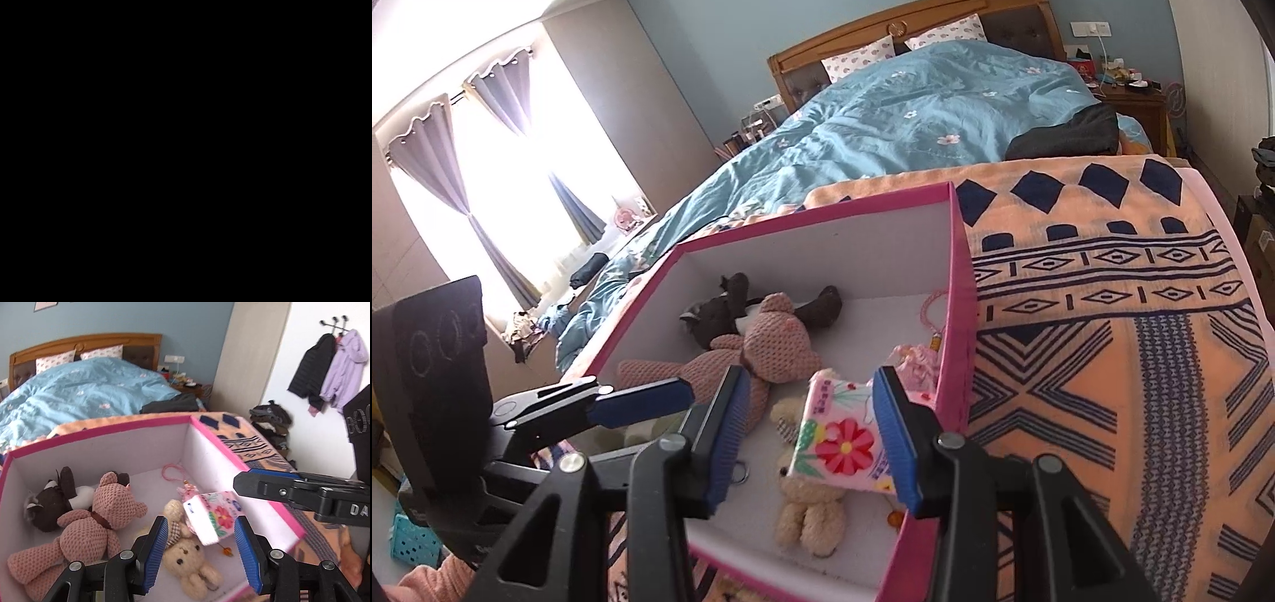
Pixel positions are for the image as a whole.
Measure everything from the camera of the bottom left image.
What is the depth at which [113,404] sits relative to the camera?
32.88 inches

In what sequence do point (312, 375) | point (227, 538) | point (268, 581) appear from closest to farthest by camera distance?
point (268, 581) → point (227, 538) → point (312, 375)

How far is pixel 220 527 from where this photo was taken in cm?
16.2

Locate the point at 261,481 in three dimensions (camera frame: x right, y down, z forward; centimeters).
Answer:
(5.4, 2.0, 11.8)

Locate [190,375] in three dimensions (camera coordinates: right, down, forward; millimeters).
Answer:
(50, -976, 2149)

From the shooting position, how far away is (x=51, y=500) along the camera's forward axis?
16.8 centimetres

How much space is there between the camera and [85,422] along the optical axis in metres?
0.386

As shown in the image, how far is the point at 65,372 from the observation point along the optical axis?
1.082 m

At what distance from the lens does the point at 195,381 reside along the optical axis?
222.2cm

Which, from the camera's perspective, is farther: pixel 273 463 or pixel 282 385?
pixel 282 385

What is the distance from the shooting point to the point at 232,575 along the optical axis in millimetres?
176

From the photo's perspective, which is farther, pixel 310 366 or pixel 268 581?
pixel 310 366

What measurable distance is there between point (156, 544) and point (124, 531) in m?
0.141

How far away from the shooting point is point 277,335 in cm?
130.4

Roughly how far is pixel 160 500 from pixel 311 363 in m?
1.510

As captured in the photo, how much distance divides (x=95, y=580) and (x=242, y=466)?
184mm

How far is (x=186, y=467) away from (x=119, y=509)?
0.158 metres
